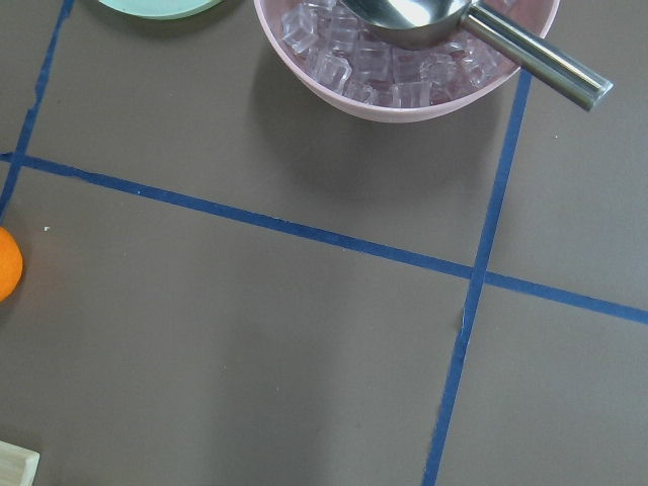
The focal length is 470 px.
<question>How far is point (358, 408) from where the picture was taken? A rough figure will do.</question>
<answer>37 centimeters.</answer>
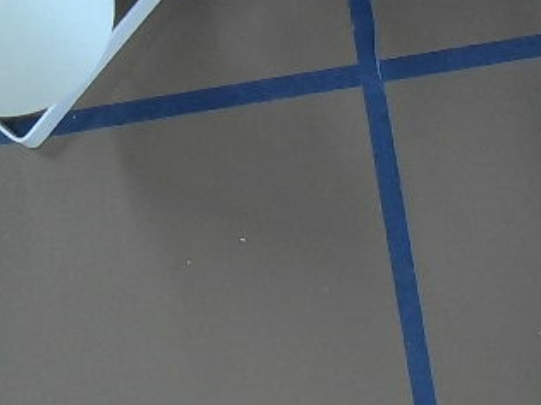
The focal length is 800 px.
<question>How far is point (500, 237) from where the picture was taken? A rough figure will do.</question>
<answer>34 centimeters.</answer>
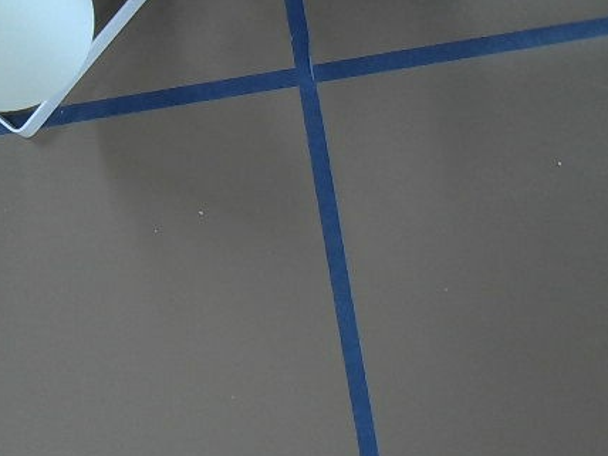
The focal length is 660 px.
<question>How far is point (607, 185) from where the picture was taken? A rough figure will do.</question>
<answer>36 centimeters.</answer>
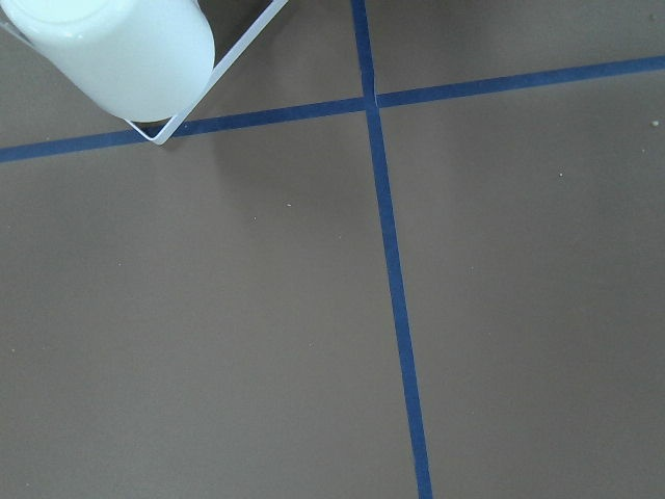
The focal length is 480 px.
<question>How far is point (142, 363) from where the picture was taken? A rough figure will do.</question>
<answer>34 centimeters.</answer>
